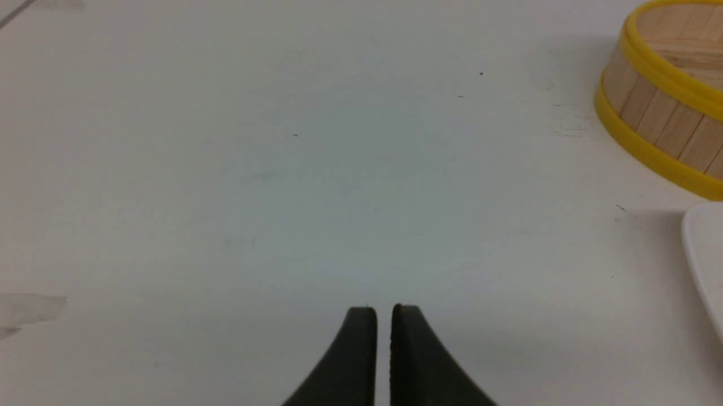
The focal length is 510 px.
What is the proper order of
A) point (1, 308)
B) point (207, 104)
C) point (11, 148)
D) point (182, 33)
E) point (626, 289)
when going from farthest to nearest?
point (182, 33), point (207, 104), point (11, 148), point (626, 289), point (1, 308)

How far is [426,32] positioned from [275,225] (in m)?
0.296

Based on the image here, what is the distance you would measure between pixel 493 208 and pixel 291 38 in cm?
26.1

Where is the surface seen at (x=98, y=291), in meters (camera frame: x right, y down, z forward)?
(-0.130, 0.040, 0.250)

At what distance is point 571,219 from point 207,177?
0.745 feet

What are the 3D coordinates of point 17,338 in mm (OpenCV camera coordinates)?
(-155, 58, 229)

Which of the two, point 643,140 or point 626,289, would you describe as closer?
point 626,289

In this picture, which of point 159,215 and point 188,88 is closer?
point 159,215

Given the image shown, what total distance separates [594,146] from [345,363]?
0.345 meters

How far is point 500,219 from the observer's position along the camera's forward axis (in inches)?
12.24

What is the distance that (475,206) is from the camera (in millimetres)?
318

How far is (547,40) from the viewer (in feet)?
1.664

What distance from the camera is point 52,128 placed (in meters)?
0.342

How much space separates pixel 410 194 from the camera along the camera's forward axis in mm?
321

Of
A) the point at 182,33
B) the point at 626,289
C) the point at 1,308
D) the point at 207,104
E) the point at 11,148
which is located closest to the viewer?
the point at 1,308

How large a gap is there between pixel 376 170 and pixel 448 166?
0.050 m

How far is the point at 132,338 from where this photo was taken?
233 millimetres

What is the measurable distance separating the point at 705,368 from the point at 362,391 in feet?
0.774

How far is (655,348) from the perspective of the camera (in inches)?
9.88

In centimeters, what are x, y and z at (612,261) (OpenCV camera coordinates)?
(14.1, 3.0, 29.2)

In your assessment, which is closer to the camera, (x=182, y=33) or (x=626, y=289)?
(x=626, y=289)

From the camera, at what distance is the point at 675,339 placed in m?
0.255

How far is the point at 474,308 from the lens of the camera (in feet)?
0.853
